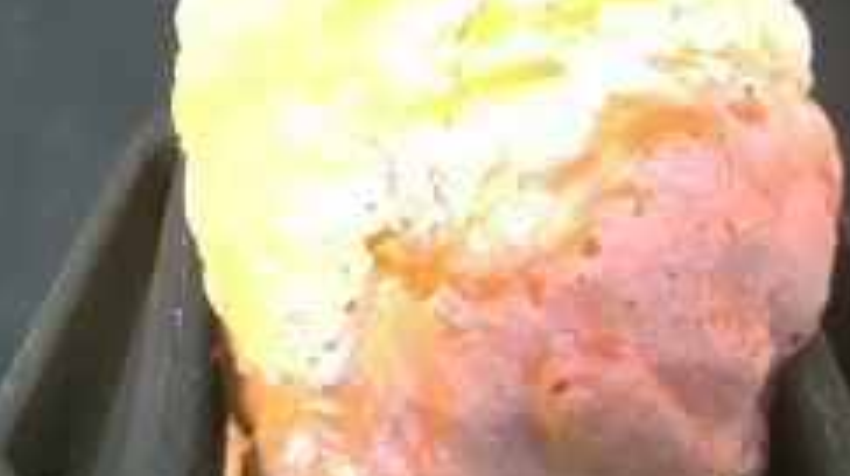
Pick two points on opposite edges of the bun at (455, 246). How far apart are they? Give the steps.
Physical size ≈ 4.8 cm
Edges: (203, 284), (840, 189)
Apparent size = √((840 − 203)² + (284 − 189)²) = 644 px
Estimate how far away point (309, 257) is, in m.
0.08
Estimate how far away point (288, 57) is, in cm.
8.5
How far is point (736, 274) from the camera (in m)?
0.08
